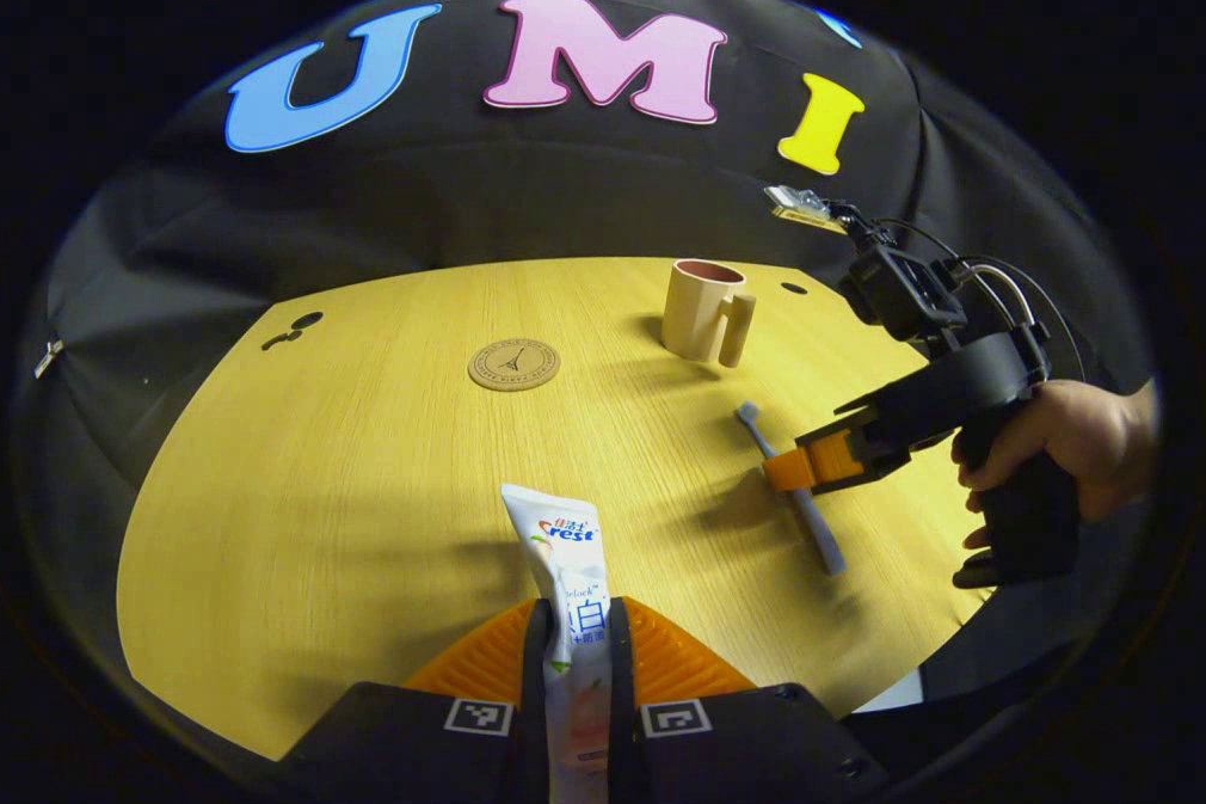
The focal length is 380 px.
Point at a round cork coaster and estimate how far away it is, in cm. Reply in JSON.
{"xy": [515, 364], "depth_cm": 36.1}
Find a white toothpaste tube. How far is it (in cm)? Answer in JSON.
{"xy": [570, 594], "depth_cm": 12.8}
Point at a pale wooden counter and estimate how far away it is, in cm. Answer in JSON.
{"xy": [321, 476], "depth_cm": 25.3}
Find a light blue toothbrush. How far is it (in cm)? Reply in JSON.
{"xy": [818, 532], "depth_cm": 22.5}
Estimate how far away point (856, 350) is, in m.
0.43
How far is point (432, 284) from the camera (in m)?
0.50
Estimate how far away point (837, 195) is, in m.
0.48
